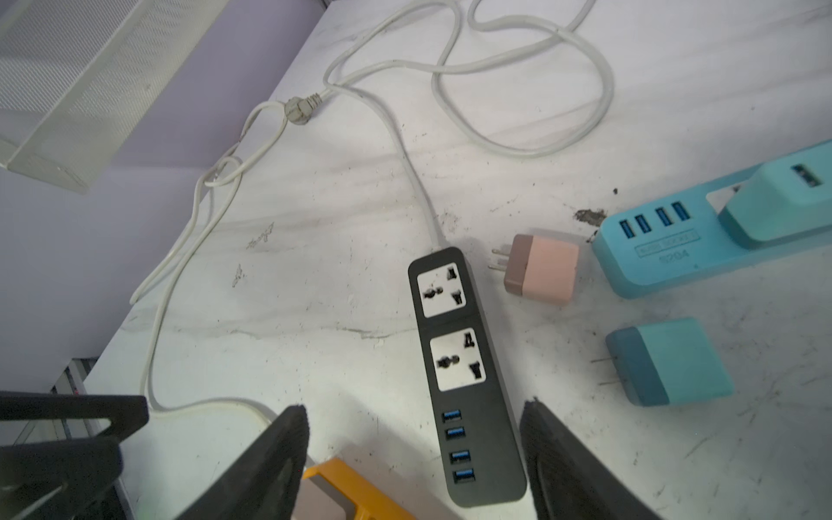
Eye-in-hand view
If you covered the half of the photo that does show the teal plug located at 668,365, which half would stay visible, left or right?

Left.

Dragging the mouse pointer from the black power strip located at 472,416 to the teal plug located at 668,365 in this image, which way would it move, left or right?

Right.

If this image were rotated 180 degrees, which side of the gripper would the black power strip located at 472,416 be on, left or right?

Left.

